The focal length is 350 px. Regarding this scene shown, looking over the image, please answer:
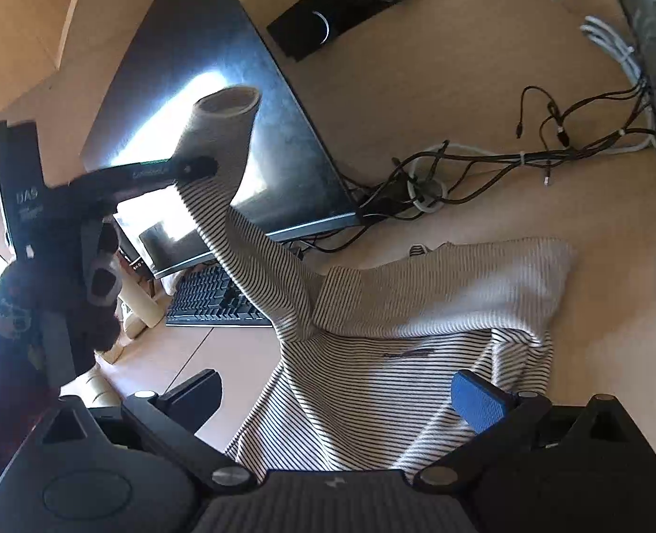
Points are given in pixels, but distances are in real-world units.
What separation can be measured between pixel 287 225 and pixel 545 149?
377mm

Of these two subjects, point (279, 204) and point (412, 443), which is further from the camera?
point (279, 204)

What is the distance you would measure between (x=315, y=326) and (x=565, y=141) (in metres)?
0.41

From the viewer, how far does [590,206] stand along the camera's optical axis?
32.1cm

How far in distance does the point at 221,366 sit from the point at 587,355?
47.1cm

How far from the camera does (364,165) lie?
0.61 meters

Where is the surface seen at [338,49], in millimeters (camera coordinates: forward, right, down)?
(484, 14, -343)

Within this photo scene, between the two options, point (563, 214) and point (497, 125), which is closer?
point (563, 214)

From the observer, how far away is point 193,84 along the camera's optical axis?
40.7cm

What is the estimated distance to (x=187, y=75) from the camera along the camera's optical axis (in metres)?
0.40

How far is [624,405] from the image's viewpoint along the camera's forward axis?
16.3 centimetres

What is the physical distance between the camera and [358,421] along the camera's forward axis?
0.29 metres

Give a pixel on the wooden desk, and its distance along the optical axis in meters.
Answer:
[497,134], 0.438 meters

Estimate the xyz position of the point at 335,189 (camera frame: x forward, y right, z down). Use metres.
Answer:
(0.390, 0.008, -0.086)

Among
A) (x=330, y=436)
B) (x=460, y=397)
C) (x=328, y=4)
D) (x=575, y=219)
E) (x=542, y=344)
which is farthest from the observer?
(x=328, y=4)

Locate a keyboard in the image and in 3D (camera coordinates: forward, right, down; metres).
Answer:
(217, 297), at (0.627, -0.202, 0.056)

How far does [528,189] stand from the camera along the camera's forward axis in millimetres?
411

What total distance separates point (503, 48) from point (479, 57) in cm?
3.8

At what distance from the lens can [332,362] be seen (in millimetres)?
366
